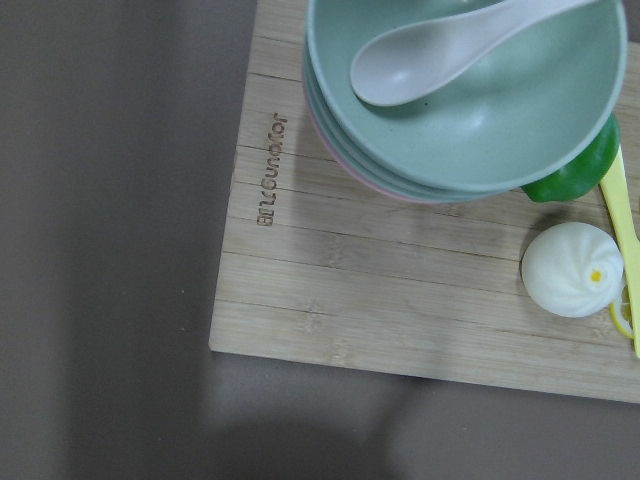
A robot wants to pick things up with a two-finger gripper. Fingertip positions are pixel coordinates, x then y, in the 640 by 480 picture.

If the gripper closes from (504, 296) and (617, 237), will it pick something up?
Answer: Yes

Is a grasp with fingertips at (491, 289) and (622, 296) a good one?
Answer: Yes

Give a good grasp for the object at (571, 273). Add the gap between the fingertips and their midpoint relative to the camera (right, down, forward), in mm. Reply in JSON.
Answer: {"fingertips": [[546, 327], [575, 206]], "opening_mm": 81, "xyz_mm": [155, 19, 299]}

